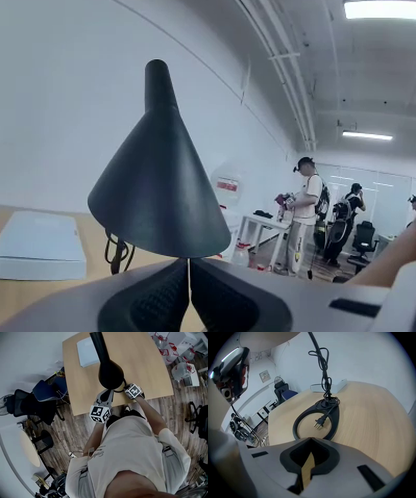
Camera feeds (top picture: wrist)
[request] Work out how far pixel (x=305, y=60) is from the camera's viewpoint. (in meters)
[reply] about 2.611 m
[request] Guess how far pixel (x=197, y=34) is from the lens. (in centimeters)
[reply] about 127.7 cm
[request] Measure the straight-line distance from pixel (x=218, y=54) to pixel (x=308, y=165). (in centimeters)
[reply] about 170.7 cm
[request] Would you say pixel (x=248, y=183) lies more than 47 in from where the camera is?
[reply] yes
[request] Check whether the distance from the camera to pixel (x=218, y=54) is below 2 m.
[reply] yes
